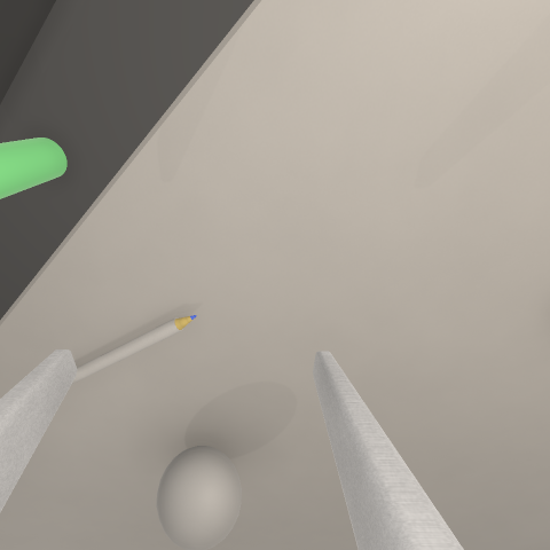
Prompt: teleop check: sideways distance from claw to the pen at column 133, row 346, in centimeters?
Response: 3.8 to the left

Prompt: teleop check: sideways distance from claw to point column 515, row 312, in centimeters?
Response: 15.4 to the right

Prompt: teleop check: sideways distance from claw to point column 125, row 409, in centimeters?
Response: 5.6 to the left

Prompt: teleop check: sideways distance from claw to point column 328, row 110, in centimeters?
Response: 4.8 to the right

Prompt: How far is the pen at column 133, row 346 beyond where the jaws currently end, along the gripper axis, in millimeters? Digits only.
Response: 37

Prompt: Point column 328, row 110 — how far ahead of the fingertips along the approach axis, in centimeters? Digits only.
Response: 4.0

